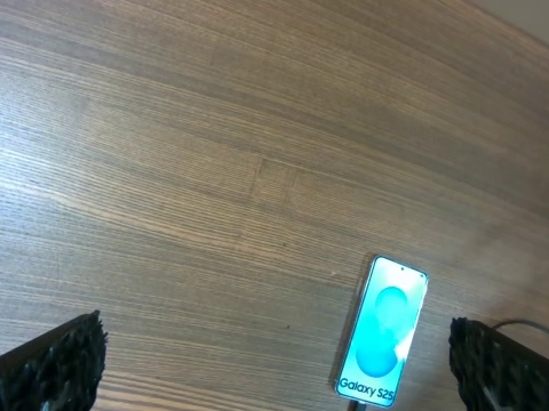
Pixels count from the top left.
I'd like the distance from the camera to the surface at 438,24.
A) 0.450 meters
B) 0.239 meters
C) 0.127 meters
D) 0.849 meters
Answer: A) 0.450 meters
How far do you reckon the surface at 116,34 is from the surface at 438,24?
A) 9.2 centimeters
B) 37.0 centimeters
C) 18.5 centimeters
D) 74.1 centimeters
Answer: B) 37.0 centimeters
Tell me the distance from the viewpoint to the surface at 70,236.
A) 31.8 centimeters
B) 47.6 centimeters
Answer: A) 31.8 centimeters
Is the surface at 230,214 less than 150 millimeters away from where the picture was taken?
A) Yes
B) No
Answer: B) No
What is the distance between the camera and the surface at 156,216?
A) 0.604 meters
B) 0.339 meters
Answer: B) 0.339 meters
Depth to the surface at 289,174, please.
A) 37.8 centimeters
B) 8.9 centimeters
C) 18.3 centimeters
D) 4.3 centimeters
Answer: A) 37.8 centimeters
